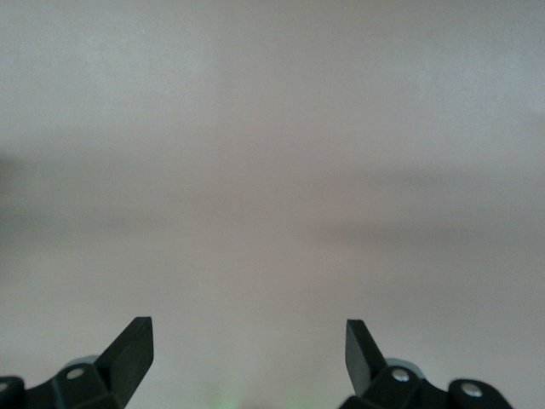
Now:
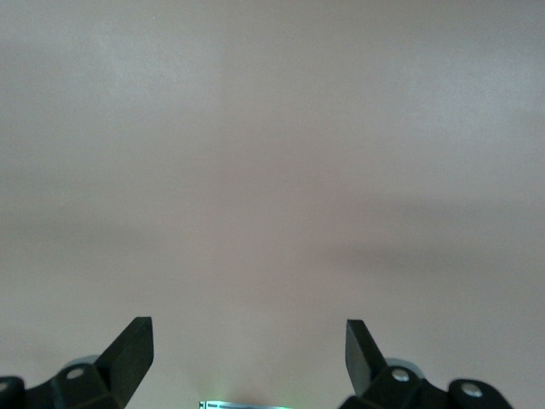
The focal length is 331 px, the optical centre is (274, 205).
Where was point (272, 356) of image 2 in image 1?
[280, 369]
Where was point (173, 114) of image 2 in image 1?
[169, 131]
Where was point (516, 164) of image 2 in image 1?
[530, 172]
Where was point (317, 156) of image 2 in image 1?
[321, 170]
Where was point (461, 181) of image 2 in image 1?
[472, 190]
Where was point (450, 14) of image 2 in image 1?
[460, 16]
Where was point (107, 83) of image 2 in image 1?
[98, 102]
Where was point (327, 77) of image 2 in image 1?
[330, 87]
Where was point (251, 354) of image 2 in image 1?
[259, 367]
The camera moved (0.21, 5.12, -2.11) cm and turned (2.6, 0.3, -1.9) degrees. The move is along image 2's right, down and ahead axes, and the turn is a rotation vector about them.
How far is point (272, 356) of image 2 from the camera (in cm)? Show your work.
Match in image 1: (280, 369)
Lens distortion: small
With the camera's turn undone = (280, 369) rotated by (-2.6, -0.3, 1.9) degrees = (273, 388)
Parallax in y = 388 - 356 = 32 px
Pixels from centre = 388 - 205 = 183 px
Depth = (focal length * move down - pixels from centre * move ahead) / parallax = (331 * 5.12 - 183 * (-2.11)) / 32 = (1694.72 - (-386.13)) / 32 = 2080.85 / 32 = 65.0 cm
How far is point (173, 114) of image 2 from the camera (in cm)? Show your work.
Match in image 1: (169, 131)
Lens distortion: small
With the camera's turn undone = (169, 131) rotated by (-2.6, -0.3, 1.9) degrees = (170, 143)
Parallax in y = 143 - 114 = 29 px
Pixels from centre = 143 - 205 = -62 px
Depth = (focal length * move down - pixels from centre * move ahead) / parallax = (331 * 5.12 - (-62) * (-2.11)) / 29 = (1694.72 - 130.82) / 29 = 1563.9 / 29 = 53.9 cm
